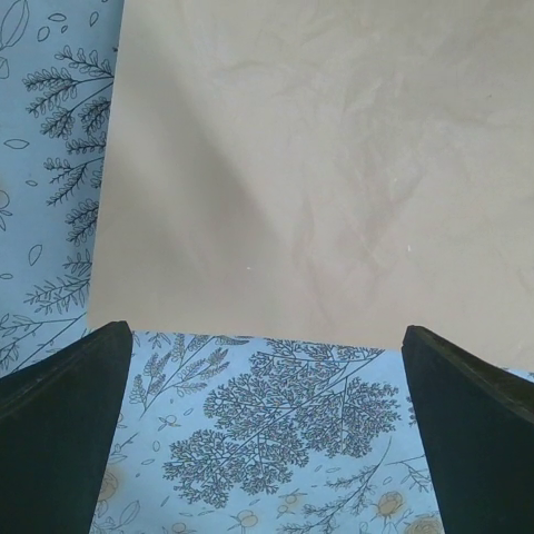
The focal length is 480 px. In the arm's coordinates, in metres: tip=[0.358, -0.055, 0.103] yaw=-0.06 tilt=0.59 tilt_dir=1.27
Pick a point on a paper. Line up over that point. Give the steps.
Paper: at (396, 164)
Where the gripper would land: (241, 253)
Offset right in the image ≈ 0.077 m
Offset up in the image ≈ 0.043 m
Image right, in the arm's axes = (cos(yaw), sin(yaw)) = (cos(-0.06), sin(-0.06)) = (0.998, -0.060)
Image up, in the arm's axes = (-sin(yaw), cos(yaw)) = (0.060, 0.998)
Move = offset right · image right + offset up · image up = 0.077 · (0.998, -0.060) + 0.043 · (0.060, 0.998) = (0.079, 0.038) m
Target = tip + move = (0.358, -0.055) + (0.079, 0.038) = (0.437, -0.017) m
Distance to move = √(0.079² + 0.038²) = 0.088 m
Lined up already (within 0.02 m)? 0.088 ≥ 0.02, so no
